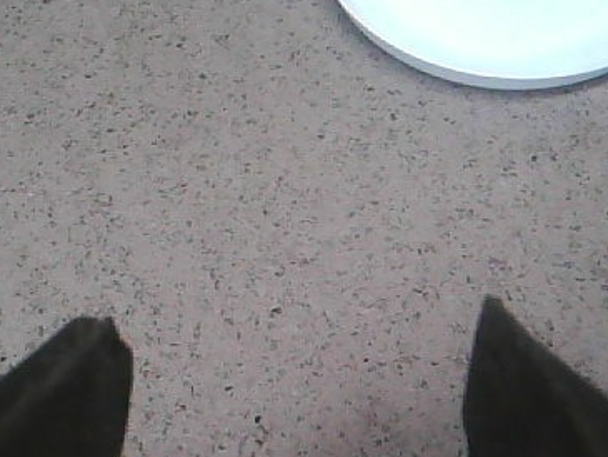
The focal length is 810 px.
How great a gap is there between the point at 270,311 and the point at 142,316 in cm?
5.0

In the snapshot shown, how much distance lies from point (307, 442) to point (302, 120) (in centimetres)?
13.8

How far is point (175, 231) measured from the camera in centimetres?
33.4

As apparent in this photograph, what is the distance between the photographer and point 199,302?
0.319m

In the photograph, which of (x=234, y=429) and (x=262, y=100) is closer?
(x=234, y=429)

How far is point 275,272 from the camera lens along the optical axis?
1.060 ft

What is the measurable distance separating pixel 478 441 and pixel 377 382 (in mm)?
188

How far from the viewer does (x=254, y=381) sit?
0.303 m

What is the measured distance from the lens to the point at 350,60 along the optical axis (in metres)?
0.370

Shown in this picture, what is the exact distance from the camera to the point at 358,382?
30.1cm

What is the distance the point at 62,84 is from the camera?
37.2 cm

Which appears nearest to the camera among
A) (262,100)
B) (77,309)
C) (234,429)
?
(234,429)

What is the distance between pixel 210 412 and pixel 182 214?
84 mm

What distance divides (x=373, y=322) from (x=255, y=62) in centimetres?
13.6

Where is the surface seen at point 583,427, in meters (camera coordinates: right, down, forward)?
(0.029, 0.021, 0.087)

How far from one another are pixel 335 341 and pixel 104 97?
0.511 feet

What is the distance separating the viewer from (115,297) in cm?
32.1

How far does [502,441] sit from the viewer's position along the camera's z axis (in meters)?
0.107

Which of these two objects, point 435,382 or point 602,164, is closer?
point 435,382

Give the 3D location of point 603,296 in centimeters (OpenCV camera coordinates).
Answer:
(11.3, 2.5, 31.2)

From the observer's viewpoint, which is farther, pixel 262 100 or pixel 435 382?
pixel 262 100

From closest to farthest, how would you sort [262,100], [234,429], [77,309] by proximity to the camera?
[234,429] < [77,309] < [262,100]

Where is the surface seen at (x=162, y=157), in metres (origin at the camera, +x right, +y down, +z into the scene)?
(-0.061, -0.031, 0.351)
